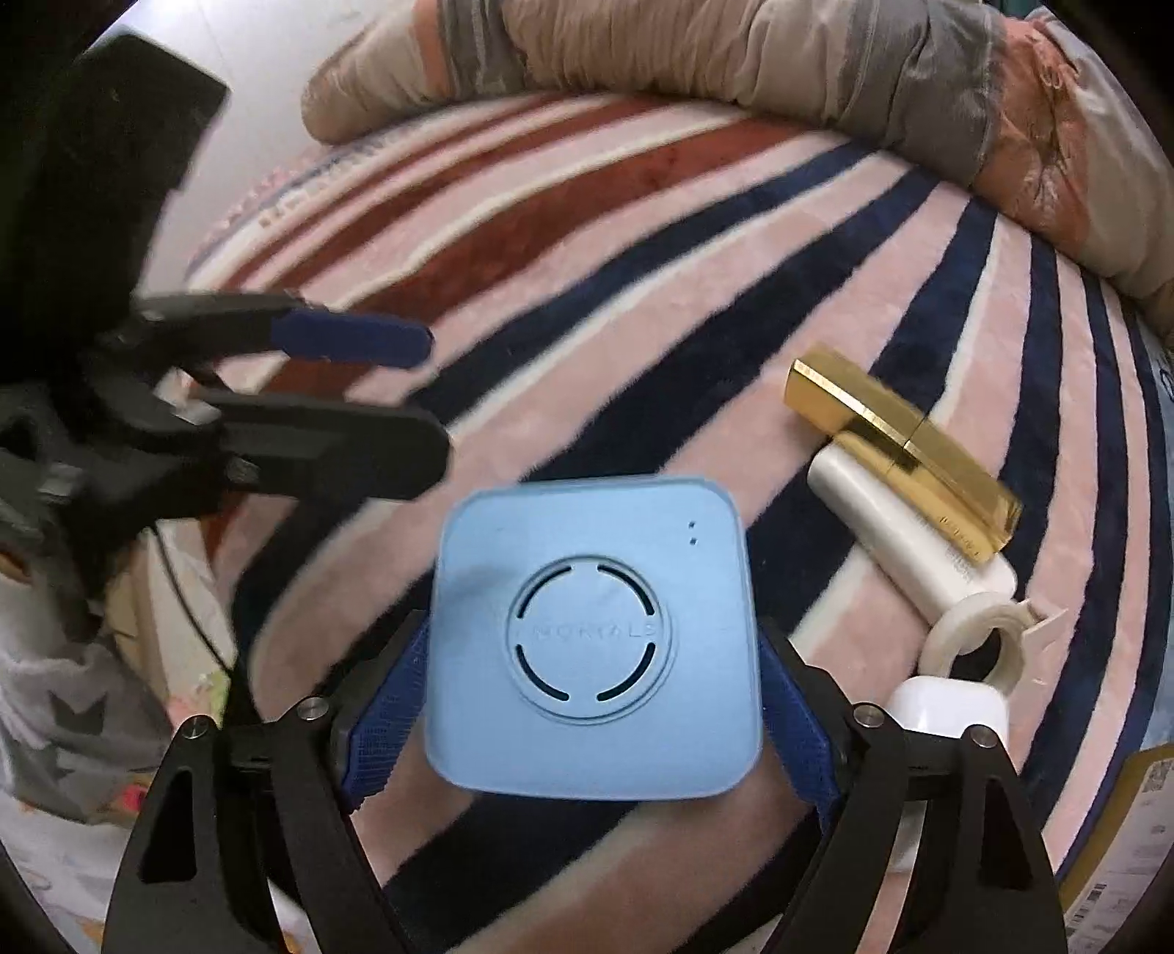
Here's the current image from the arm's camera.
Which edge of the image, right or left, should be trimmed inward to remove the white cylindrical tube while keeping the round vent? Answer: right
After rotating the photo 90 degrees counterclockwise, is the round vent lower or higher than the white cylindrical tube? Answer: lower
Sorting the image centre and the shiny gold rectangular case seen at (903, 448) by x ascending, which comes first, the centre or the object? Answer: the centre
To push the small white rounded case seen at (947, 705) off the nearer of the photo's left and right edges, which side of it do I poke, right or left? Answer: left
